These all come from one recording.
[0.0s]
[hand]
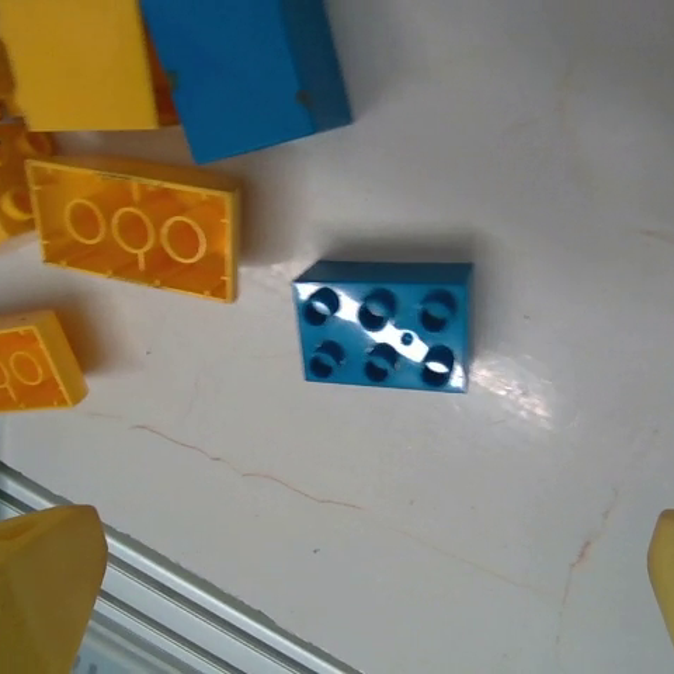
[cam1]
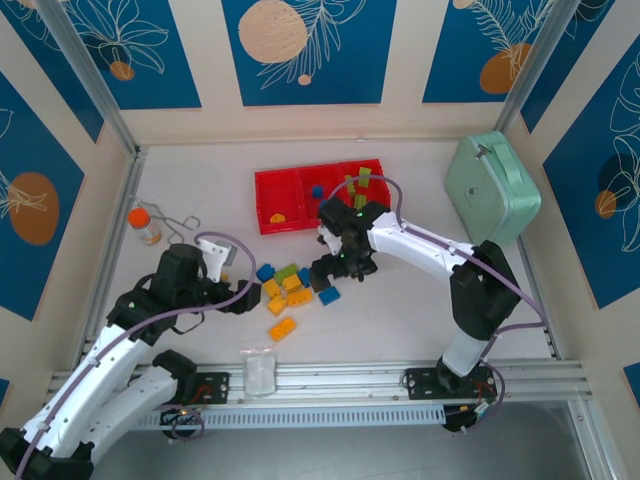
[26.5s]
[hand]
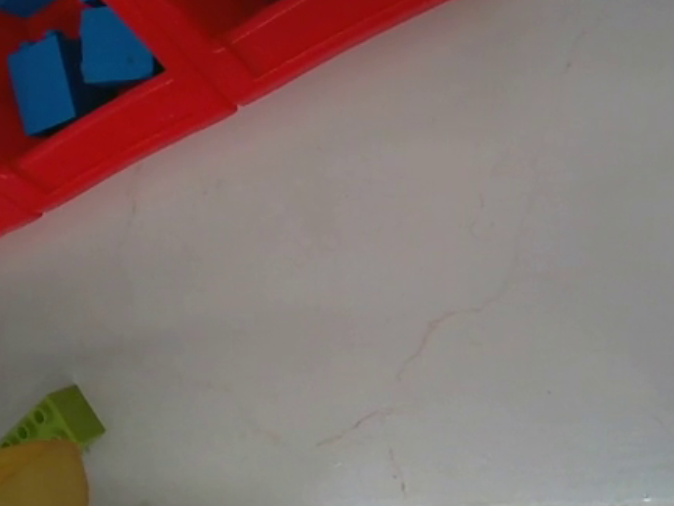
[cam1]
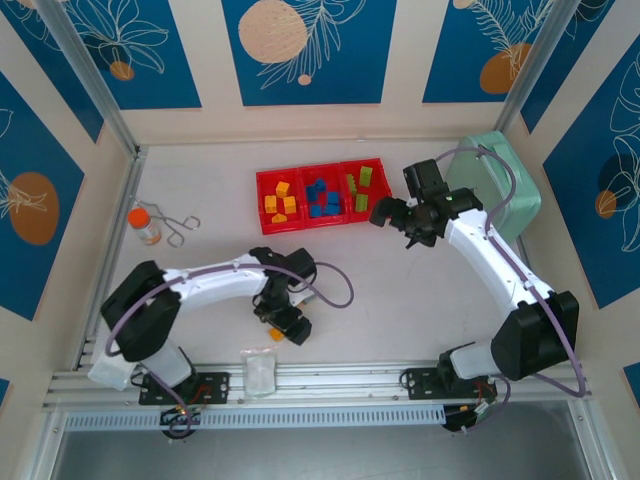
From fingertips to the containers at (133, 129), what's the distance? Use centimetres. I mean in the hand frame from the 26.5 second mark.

About 21.3 cm

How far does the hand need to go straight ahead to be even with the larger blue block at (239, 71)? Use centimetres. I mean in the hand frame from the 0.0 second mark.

About 6.3 cm

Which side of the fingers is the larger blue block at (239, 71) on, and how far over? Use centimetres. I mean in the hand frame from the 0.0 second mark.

Left: 3.0 cm

